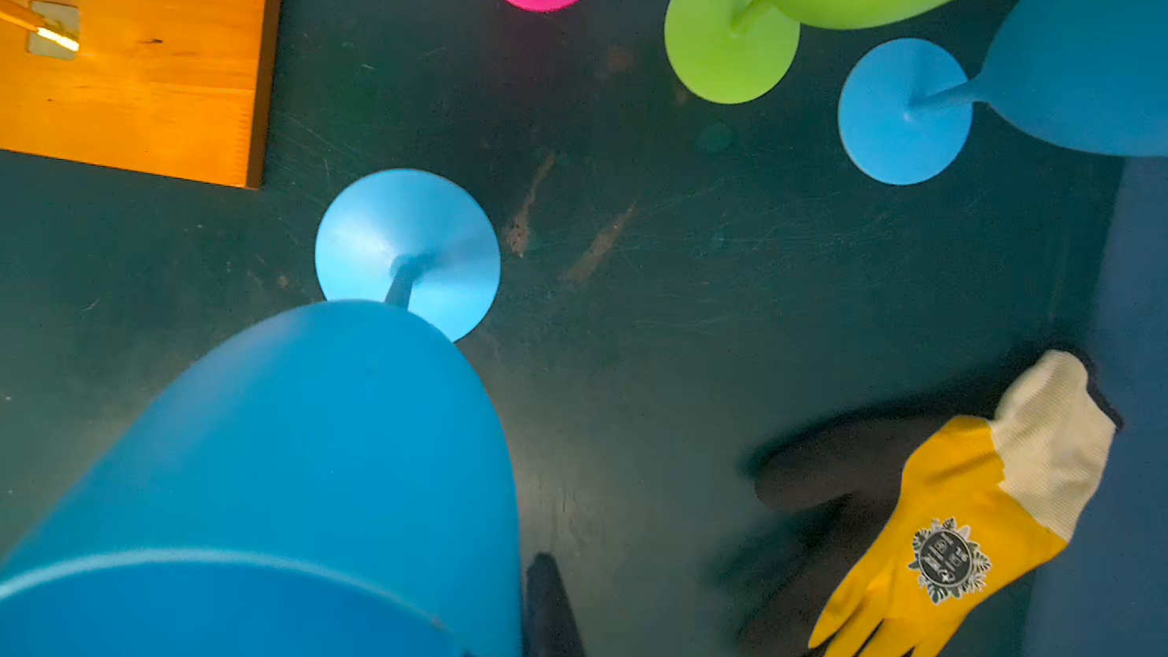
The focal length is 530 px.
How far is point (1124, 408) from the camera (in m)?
0.316
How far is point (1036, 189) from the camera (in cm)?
30.5
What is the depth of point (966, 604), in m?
0.288
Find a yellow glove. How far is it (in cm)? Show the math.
Location: (998, 482)
Edges: (830, 641), (1097, 405)
Size in the image = √((1097 - 830)² + (641 - 405)²) = 356 px
Actual size ≈ 19.3 cm
Depth = focal length × actual size / size in the image = 530 × 19.3 / 356 = 28.7 cm
